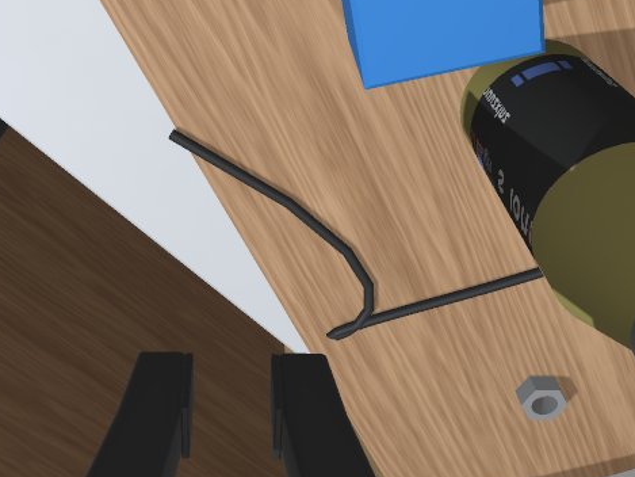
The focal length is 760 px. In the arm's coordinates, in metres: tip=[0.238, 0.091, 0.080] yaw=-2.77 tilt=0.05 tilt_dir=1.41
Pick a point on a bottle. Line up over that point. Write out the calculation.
Bottle: at (576, 184)
Where the gripper would land: (243, 126)
Gap right in the image ≈ 0.077 m
Gap up in the image ≈ 0.025 m (measured in the arm's xy plane; from this camera angle, the point appears below the landing spot)
Image right, in the arm's axes = (cos(yaw), sin(yaw)) = (cos(-2.77), sin(-2.77)) = (-0.932, -0.363)
Image up, in the arm's axes = (-sin(yaw), cos(yaw)) = (0.363, -0.932)
Move = gap right × image right + gap up × image up = 0.077 × (-0.932, -0.363) + 0.025 × (0.363, -0.932) = (-0.063, -0.051) m
Goal = tip + move = (0.238, 0.091) + (-0.063, -0.051) = (0.175, 0.040) m
Distance to move = √((-0.063)² + (-0.051)²) = 0.081 m
Lined up before moving (within 0.02 m)? 0.081 ≥ 0.02, so no
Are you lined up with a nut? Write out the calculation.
Nut: at (538, 390)
Where the gripper would land: (243, 126)
Gap right in the image ≈ 0.118 m
Gap up in the image ≈ -0.107 m
Image right, in the arm's axes = (cos(yaw), sin(yaw)) = (cos(-2.77), sin(-2.77)) = (-0.932, -0.363)
Image up, in the arm's axes = (-sin(yaw), cos(yaw)) = (0.363, -0.932)
Move = gap right × image right + gap up × image up = 0.118 × (-0.932, -0.363) + (-0.107) × (0.363, -0.932) = (-0.149, 0.057) m
Goal = tip + move = (0.238, 0.091) + (-0.149, 0.057) = (0.089, 0.148) m
Distance to move = √((-0.149)² + 0.057²) = 0.160 m
Lined up (within 0.02 m)? 0.160 ≥ 0.02, so no
